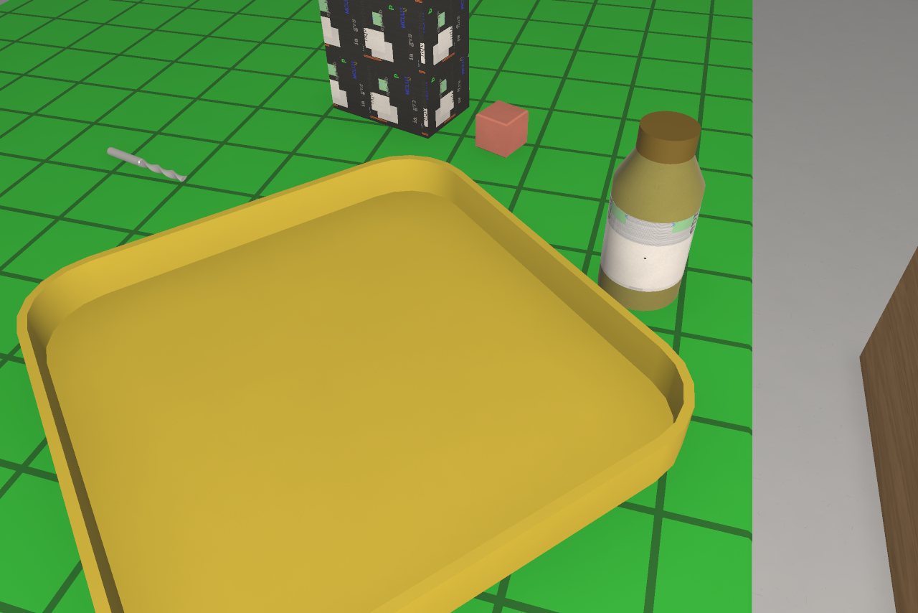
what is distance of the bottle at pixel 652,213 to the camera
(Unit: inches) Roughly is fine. 15 inches
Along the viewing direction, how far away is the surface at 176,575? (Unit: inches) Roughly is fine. 12 inches
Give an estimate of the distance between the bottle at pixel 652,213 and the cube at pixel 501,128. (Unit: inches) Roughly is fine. 7 inches
